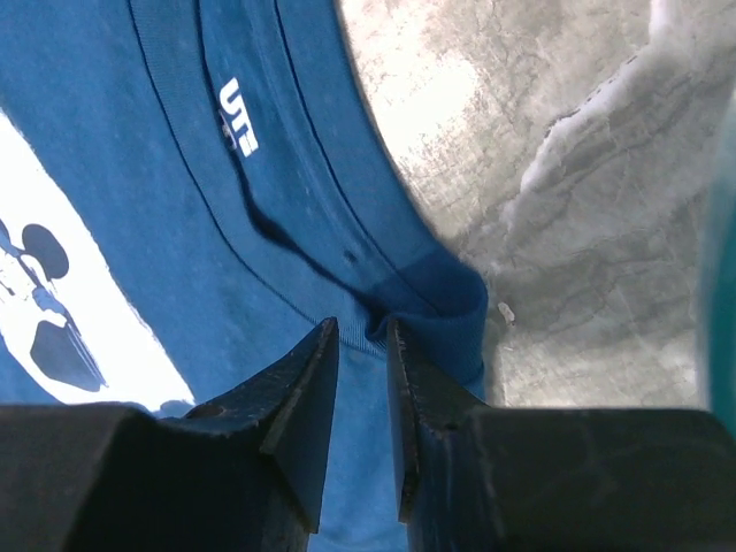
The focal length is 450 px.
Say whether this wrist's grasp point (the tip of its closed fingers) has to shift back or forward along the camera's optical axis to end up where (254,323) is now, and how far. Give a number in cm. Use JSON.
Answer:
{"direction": "forward", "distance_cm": 3.6}

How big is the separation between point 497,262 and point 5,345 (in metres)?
0.368

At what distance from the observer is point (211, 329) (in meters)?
0.201

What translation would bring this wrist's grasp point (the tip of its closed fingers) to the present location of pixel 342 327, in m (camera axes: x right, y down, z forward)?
(-0.007, 0.000, 0.011)

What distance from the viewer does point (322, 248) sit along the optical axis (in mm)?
152

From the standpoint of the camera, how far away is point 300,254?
0.515 ft

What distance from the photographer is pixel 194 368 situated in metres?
0.223

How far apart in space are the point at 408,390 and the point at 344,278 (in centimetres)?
7.0

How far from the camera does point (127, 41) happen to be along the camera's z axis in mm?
151

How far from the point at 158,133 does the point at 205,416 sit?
12.9 centimetres

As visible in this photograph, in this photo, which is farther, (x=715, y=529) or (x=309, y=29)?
(x=309, y=29)

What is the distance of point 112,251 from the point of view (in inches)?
8.27

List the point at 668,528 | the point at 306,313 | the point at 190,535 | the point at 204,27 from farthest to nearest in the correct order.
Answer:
the point at 306,313 → the point at 204,27 → the point at 190,535 → the point at 668,528

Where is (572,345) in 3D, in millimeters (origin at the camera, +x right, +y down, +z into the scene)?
(57, 21, 133)

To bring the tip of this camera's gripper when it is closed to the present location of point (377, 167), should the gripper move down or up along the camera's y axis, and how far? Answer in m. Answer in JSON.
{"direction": "up", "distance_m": 0.049}

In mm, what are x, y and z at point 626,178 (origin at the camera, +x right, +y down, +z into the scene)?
(59, -22, 106)

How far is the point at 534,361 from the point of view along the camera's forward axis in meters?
0.141

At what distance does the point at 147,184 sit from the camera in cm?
17.8

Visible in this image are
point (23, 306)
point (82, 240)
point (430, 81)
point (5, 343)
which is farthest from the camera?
point (5, 343)

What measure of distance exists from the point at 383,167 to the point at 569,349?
7.7cm

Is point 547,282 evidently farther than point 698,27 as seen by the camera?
Yes

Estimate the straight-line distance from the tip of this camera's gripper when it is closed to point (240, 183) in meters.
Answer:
0.066

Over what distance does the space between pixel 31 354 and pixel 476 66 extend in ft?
1.155

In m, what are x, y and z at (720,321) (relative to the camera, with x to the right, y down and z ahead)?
(0.086, 0.012, 0.112)

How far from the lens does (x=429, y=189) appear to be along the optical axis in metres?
0.130

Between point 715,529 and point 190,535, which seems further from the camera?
point 190,535

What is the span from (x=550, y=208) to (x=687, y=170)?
0.030 metres
